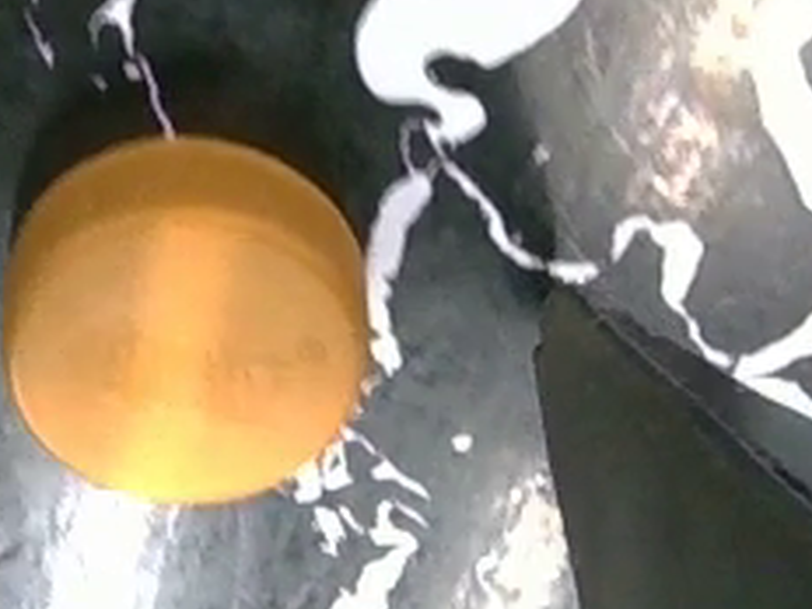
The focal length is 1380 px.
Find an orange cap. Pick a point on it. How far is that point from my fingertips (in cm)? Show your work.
Where the fingertips would meet: at (224, 320), depth: about 14.9 cm
Orange cap: at (183, 299), depth: about 13.0 cm
Forward = object depth - fingertip depth = 13.0 - 14.9 = -1.9 cm
Right of the fingertips: about -0.4 cm
Down from the fingertips: about -0.4 cm
Total distance = sqrt(forward^2 + right^2 + down^2) = sqrt((-1.9)^2 + (-0.4)^2 + (-0.4)^2) = 2.0 cm
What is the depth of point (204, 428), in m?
0.136
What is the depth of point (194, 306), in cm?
13.1
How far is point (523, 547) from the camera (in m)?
0.173
